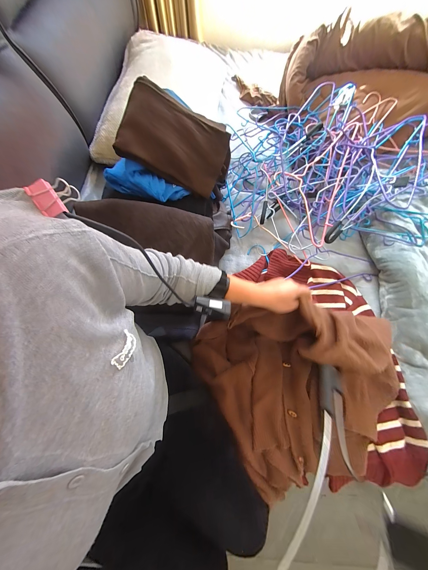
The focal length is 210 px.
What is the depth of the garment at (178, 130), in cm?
54.8
